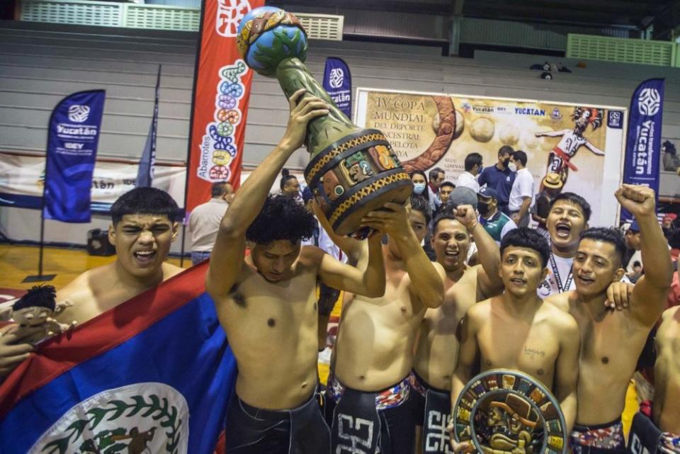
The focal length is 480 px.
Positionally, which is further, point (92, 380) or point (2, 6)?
point (2, 6)

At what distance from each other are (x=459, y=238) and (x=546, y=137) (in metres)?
5.89

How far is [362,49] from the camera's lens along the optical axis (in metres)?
12.5

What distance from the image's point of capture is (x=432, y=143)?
26.1 ft

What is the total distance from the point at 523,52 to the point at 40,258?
12815 mm

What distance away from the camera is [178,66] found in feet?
38.0

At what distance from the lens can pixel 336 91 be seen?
7934 mm

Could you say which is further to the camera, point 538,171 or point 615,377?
point 538,171

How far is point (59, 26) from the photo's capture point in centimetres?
1264

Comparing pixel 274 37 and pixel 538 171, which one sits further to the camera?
pixel 538 171

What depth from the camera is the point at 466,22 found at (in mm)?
13312

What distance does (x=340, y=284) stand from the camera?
2.15 meters

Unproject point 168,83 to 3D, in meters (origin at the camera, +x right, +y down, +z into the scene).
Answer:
(-4.03, -3.36, 11.37)

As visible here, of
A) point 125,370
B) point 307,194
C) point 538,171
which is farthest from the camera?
point 538,171

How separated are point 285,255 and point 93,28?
1342 centimetres

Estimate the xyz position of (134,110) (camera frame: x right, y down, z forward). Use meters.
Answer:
(-4.67, -2.64, 11.02)

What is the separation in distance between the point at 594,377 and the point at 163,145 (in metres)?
10.3

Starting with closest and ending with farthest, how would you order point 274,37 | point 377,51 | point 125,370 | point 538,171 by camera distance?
point 274,37 < point 125,370 < point 538,171 < point 377,51

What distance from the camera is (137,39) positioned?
12289 mm

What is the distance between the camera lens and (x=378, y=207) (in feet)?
4.90

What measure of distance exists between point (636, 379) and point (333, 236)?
69.6 inches

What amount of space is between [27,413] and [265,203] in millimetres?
1253

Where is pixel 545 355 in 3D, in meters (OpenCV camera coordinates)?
(0.85, 0.53, 2.01)
